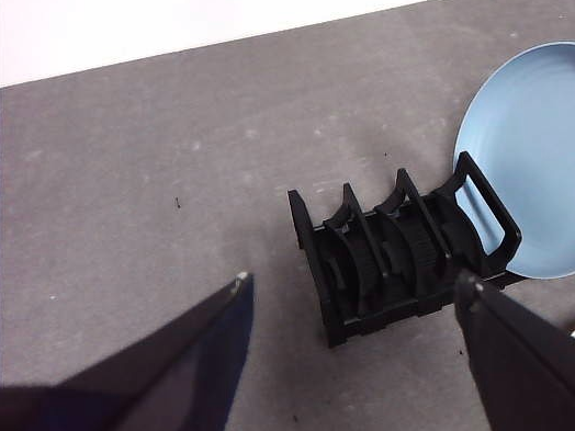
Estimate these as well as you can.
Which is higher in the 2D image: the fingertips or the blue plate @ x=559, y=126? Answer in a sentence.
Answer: The blue plate @ x=559, y=126 is higher in the 2D image.
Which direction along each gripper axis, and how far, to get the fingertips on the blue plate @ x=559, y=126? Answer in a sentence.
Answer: The gripper should go 179 millimetres right, 32 millimetres down and 319 millimetres forward.
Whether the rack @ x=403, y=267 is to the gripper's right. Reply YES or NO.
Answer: YES
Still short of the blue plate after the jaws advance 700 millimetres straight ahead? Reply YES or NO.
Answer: NO
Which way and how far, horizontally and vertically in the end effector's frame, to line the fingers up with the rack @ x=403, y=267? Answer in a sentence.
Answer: The in-plane displacement from the gripper axis to the rack @ x=403, y=267 amounts to 44 millimetres right and 161 millimetres down.
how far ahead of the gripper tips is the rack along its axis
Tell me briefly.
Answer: 297 millimetres ahead.
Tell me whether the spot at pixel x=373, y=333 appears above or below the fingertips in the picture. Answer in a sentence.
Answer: The spot at pixel x=373, y=333 appears below the fingertips in the picture.
